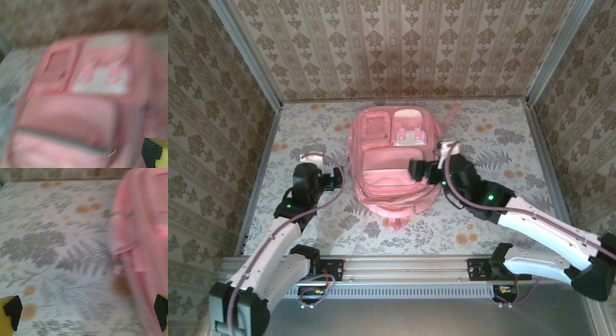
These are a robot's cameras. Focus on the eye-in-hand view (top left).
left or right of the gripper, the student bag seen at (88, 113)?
right
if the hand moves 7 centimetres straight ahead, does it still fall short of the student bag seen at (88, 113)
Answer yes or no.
yes
